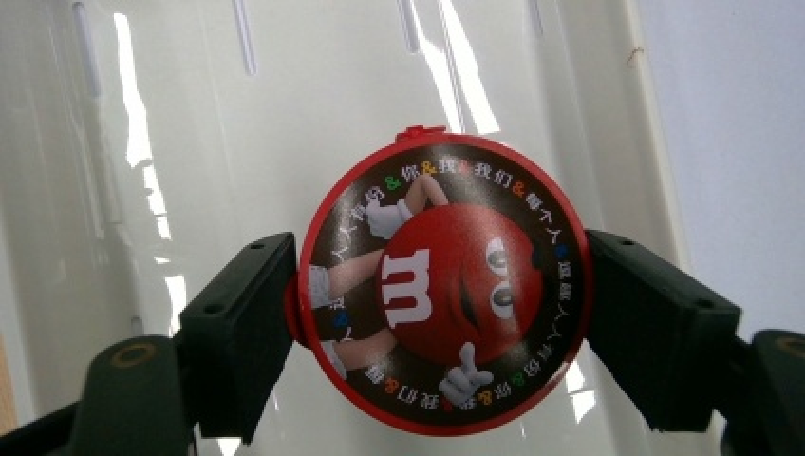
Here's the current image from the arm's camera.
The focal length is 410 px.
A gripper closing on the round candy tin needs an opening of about 5 centimeters.
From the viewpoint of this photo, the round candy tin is 9 centimeters away.
